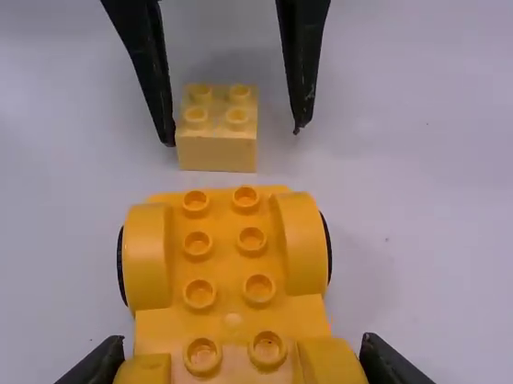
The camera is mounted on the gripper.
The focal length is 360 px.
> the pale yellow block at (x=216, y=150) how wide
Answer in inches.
1.3 in
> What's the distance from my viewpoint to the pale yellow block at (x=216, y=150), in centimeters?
14.6 cm
